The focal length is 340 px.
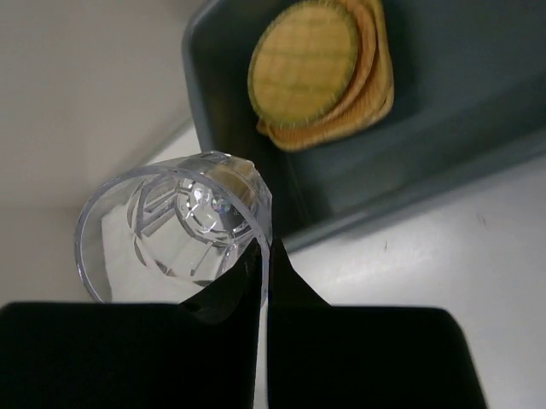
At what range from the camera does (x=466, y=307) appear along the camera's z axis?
1.286ft

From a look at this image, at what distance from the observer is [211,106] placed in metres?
0.474

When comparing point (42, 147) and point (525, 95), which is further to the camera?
point (42, 147)

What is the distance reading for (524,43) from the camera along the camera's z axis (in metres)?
0.366

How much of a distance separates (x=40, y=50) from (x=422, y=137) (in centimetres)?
52.6

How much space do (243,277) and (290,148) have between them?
397 millimetres

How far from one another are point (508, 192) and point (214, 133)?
14.41 inches

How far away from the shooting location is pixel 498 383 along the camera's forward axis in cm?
37.1

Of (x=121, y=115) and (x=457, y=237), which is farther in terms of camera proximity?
(x=121, y=115)

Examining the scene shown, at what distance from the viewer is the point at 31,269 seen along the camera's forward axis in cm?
82.7

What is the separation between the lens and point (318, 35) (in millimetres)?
458

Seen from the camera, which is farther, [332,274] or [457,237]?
[332,274]

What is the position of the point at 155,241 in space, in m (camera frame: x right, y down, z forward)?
(-0.068, 0.022, 0.182)

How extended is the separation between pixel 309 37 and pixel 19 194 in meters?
0.771

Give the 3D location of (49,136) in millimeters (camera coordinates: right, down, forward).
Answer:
(-436, -124, 626)

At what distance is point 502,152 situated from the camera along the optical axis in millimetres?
257

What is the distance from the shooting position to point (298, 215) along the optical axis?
1.696ft
